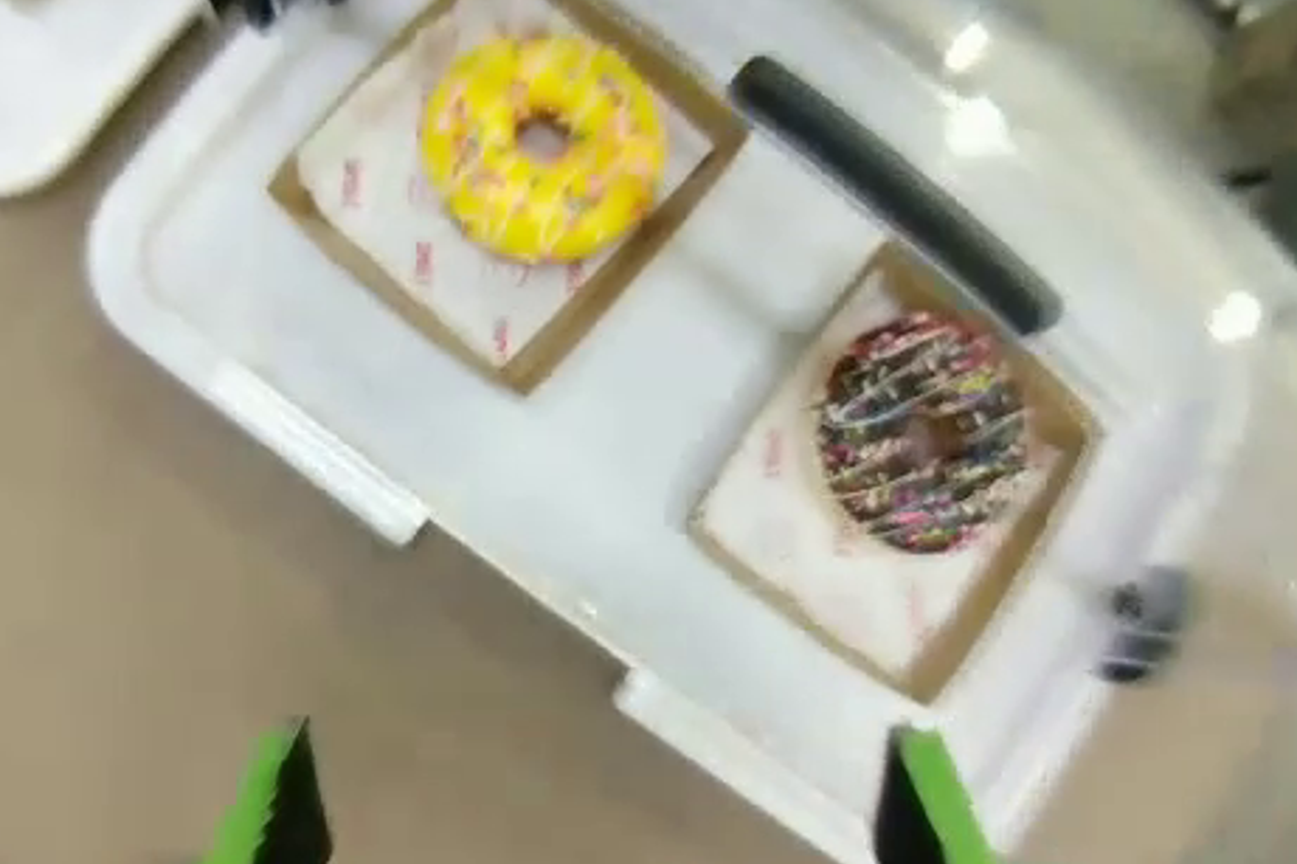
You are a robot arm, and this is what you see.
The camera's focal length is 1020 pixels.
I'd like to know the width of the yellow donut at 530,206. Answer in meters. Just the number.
0.093
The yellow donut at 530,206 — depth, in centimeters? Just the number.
37.4
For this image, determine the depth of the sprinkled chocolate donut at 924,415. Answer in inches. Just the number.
15.1
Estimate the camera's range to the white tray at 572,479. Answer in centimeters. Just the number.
40.3
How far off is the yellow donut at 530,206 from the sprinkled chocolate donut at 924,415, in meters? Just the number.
0.173
